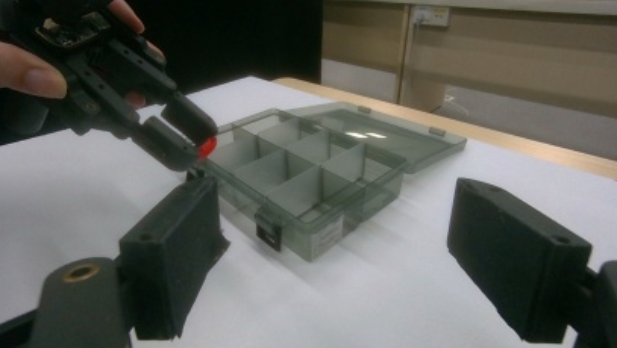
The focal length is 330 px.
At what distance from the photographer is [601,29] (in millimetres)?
1218

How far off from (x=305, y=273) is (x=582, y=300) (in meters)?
0.199

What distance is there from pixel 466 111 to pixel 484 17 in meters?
0.881

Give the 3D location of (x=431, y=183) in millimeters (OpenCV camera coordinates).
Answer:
(128, 10, 345)

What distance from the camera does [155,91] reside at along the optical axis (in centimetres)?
23.2

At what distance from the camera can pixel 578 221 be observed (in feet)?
0.964

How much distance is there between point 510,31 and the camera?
1.400 metres

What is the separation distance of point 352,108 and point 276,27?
0.884 meters

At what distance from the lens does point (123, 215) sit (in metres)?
0.303

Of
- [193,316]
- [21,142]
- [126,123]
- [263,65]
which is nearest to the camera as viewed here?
[126,123]

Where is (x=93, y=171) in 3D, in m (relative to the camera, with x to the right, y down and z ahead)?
(-0.244, -0.003, 0.368)

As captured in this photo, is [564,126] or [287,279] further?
[564,126]

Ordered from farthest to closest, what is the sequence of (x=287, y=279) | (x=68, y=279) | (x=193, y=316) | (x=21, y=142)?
(x=21, y=142) → (x=287, y=279) → (x=193, y=316) → (x=68, y=279)

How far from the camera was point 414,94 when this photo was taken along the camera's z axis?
1930 mm

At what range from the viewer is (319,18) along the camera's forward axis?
140.0 centimetres

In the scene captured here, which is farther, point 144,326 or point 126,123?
point 126,123

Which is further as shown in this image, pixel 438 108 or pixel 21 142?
pixel 438 108

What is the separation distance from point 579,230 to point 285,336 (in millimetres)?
265

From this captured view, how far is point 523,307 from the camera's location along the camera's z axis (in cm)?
7.2

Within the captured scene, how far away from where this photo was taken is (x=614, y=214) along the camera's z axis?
30.2 centimetres

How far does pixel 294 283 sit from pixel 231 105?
0.374 meters

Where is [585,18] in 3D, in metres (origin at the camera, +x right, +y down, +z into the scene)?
(1.029, -0.577, 1.230)

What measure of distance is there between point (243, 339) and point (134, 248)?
0.164 m
